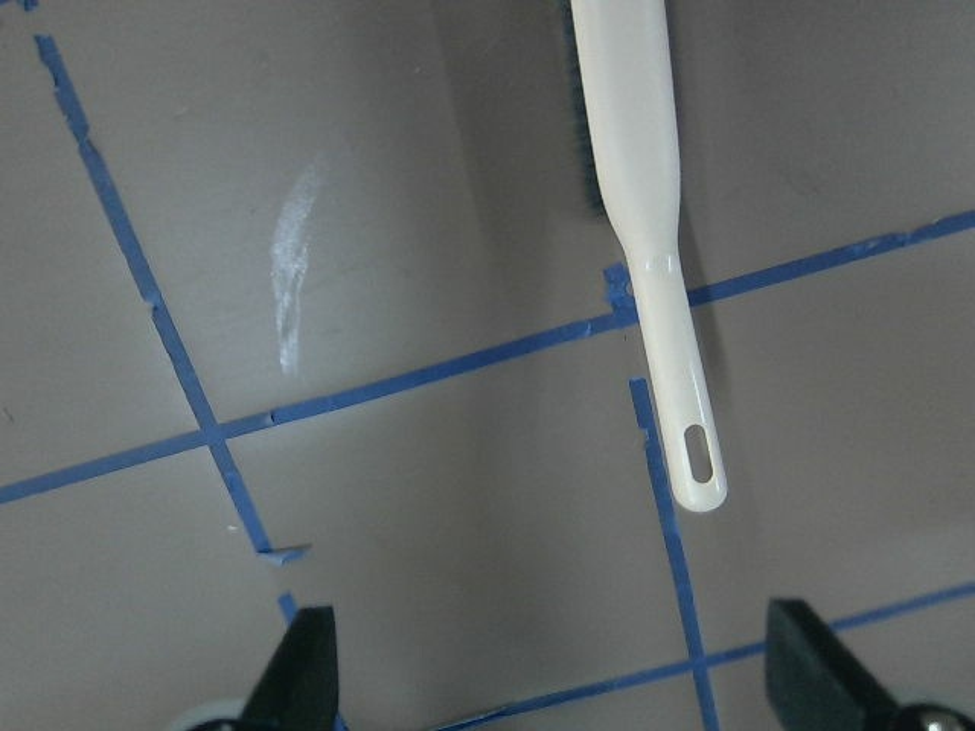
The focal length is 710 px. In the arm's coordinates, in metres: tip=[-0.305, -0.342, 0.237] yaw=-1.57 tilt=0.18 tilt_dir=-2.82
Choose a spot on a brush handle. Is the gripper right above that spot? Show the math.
Brush handle: at (620, 34)
Spot straight below the gripper: (489, 347)
Gap right in the image ≈ 0.056 m
Gap up in the image ≈ 0.150 m
Image right, in the arm's axes = (cos(yaw), sin(yaw)) = (cos(-1.57), sin(-1.57)) = (0.001, -1.000)
Image up, in the arm's axes = (-sin(yaw), cos(yaw)) = (1.000, 0.001)
Move = gap right × image right + gap up × image up = 0.056 × (0.001, -1.000) + 0.150 × (1.000, 0.001) = (0.150, -0.056) m
New position = tip + move = (-0.305, -0.342) + (0.150, -0.056) = (-0.155, -0.398) m
Length of the move = √(0.150² + (-0.056)²) = 0.160 m
Lined up (within 0.02 m)? 0.160 ≥ 0.02, so no
